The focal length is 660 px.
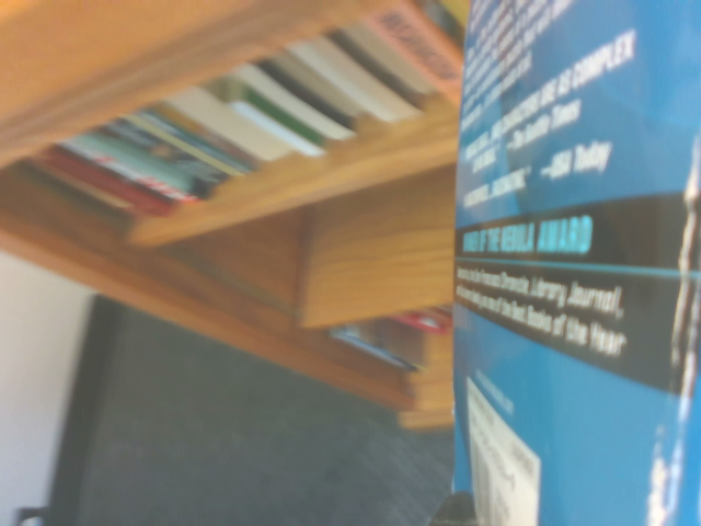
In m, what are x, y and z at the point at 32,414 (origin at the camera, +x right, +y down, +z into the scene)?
(-0.812, 0.402, 1.702)

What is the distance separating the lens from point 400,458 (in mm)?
1315

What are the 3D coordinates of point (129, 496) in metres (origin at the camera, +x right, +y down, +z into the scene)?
(-0.546, 0.592, 1.648)

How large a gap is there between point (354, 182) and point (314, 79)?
0.094 m

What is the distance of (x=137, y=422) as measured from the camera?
172.5 centimetres

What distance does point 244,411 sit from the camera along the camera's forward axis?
155.7 centimetres

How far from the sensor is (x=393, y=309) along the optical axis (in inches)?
35.54

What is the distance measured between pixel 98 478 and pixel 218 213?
1.336 meters

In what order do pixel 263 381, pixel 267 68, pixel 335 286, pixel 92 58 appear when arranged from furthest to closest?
pixel 263 381
pixel 335 286
pixel 267 68
pixel 92 58

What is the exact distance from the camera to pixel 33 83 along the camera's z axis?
374 millimetres

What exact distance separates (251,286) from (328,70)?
0.427 m

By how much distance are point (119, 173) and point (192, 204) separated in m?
0.076

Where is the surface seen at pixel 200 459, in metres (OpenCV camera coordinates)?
(-0.356, 0.479, 1.574)

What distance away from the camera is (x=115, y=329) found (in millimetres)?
1899

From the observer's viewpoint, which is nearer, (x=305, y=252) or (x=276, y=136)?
(x=276, y=136)

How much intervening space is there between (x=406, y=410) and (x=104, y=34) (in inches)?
38.95

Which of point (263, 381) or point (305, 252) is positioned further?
point (263, 381)

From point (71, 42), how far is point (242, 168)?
0.311 metres

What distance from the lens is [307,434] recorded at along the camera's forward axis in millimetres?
1446

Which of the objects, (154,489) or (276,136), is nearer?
(276,136)

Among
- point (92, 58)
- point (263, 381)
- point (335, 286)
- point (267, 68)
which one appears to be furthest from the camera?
point (263, 381)

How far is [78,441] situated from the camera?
1777 millimetres

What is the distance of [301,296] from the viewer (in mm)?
980
